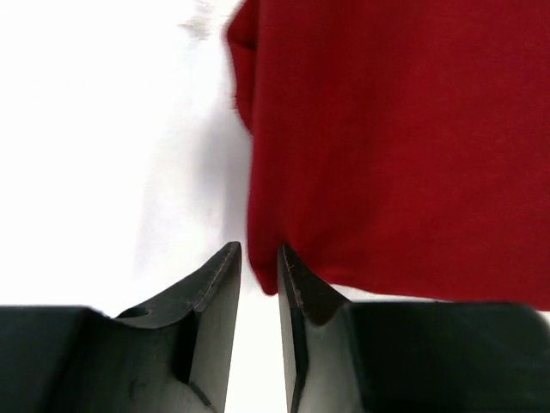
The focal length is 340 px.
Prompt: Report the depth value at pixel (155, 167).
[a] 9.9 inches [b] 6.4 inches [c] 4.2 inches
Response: b

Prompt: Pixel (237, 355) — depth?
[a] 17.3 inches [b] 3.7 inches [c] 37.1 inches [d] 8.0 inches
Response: d

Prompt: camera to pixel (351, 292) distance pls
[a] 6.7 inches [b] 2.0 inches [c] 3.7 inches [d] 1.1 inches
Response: a

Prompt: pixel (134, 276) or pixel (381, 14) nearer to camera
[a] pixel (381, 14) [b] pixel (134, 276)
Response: a

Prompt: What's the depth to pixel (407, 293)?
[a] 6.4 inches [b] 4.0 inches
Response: a

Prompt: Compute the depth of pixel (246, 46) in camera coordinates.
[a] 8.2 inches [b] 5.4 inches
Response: b

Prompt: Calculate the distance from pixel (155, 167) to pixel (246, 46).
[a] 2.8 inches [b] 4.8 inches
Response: a

